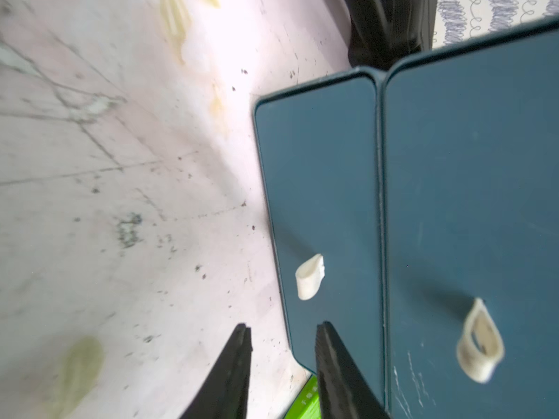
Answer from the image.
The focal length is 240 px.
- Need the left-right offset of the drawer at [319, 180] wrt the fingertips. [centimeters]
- 1.8 centimetres right
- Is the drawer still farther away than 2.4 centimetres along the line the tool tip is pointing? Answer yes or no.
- yes
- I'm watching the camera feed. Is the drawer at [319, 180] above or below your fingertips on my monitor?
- above
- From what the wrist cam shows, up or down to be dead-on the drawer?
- up
